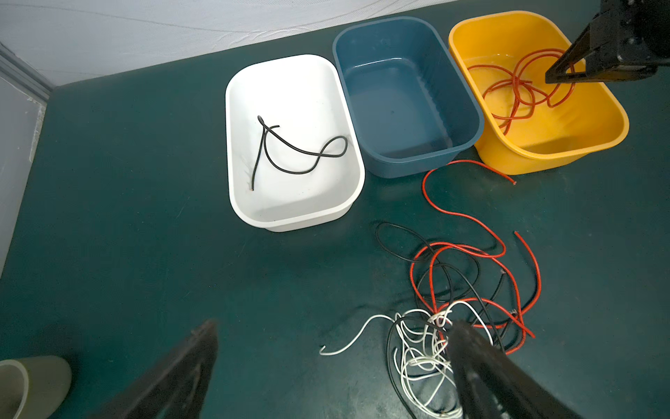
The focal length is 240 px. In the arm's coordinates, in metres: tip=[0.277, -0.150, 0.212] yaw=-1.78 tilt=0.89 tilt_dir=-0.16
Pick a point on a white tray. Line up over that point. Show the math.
White tray: at (289, 89)
Spot straight below the gripper: (337, 321)
Offset right in the picture ≈ -0.073 m
Offset up in the picture ≈ 0.326 m
Picture right, in the arm's axes = (cos(yaw), sin(yaw)) = (cos(-1.78), sin(-1.78)) = (-0.208, -0.978)
Picture up, in the arm's axes = (-sin(yaw), cos(yaw)) = (0.978, -0.208)
Move = offset right × picture right + offset up × picture up = -0.073 × (-0.208, -0.978) + 0.326 × (0.978, -0.208) = (0.334, 0.004) m
Target = tip + move = (0.277, -0.150) + (0.334, 0.004) = (0.611, -0.146) m
Length of the move = √(0.334² + 0.004²) = 0.334 m
Lined up before the move (within 0.02 m)? 0.334 ≥ 0.02, so no
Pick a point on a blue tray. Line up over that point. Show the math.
Blue tray: at (417, 117)
Spot straight below the gripper: (337, 321)
Offset right in the picture ≈ 0.135 m
Offset up in the picture ≈ 0.280 m
Picture right, in the arm's axes = (cos(yaw), sin(yaw)) = (cos(-1.78), sin(-1.78)) = (-0.208, -0.978)
Picture up, in the arm's axes = (-sin(yaw), cos(yaw)) = (0.978, -0.208)
Move = offset right × picture right + offset up × picture up = 0.135 × (-0.208, -0.978) + 0.280 × (0.978, -0.208) = (0.246, -0.190) m
Target = tip + move = (0.277, -0.150) + (0.246, -0.190) = (0.523, -0.340) m
Length of the move = √(0.246² + (-0.190)²) = 0.311 m
Lined up before the move (within 0.02 m)? 0.311 ≥ 0.02, so no
